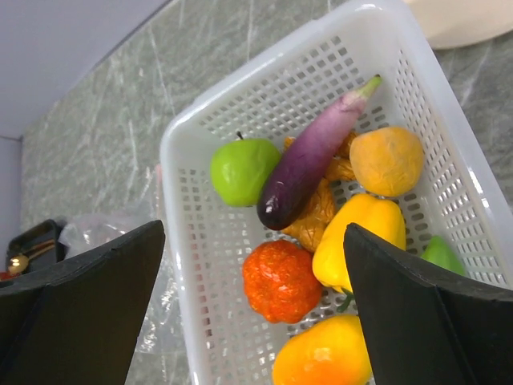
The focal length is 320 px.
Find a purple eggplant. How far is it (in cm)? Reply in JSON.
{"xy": [291, 184], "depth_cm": 28.6}
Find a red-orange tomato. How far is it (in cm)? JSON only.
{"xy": [282, 288], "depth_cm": 28.5}
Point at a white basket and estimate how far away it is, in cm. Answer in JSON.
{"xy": [269, 99], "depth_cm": 31.7}
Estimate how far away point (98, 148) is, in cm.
61.4
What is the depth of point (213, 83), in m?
0.46
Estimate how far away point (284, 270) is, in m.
0.29
